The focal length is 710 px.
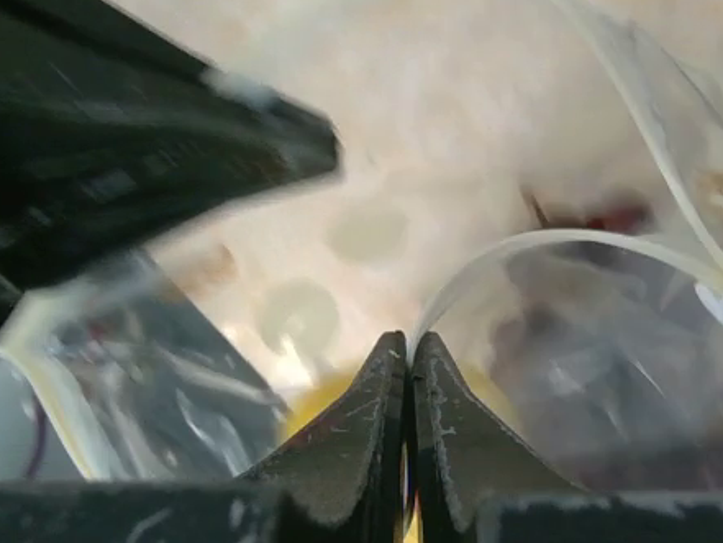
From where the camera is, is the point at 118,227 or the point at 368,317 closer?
the point at 118,227

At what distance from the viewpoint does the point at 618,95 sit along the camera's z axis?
26.4 centimetres

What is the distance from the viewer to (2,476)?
586 mm

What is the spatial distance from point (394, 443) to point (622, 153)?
21.2 centimetres

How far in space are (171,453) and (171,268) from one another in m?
0.11

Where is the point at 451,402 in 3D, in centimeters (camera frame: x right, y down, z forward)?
(1.3, 1.9, 10.2)

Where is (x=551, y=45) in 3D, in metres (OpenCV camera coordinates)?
(0.078, -0.093, 0.281)

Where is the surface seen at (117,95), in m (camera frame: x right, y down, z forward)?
(-0.045, -0.033, 0.136)

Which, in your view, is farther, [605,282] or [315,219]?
[315,219]

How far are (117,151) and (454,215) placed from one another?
0.19m

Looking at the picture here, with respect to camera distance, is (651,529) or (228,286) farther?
(228,286)

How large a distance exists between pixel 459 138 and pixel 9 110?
8.48 inches

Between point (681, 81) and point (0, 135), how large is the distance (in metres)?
0.22

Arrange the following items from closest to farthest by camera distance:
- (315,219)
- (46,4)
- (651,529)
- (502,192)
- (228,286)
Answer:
1. (651,529)
2. (46,4)
3. (502,192)
4. (315,219)
5. (228,286)

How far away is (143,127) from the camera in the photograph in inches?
5.69

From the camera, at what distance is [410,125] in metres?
0.33

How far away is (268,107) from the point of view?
0.528 feet

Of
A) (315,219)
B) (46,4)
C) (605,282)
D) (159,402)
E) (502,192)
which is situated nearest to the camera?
(46,4)

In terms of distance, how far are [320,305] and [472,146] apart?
117mm

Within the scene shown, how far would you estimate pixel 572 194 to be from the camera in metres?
0.28

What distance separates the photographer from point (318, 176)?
0.17 meters

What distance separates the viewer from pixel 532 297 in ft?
0.92

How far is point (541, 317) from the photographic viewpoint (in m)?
0.28
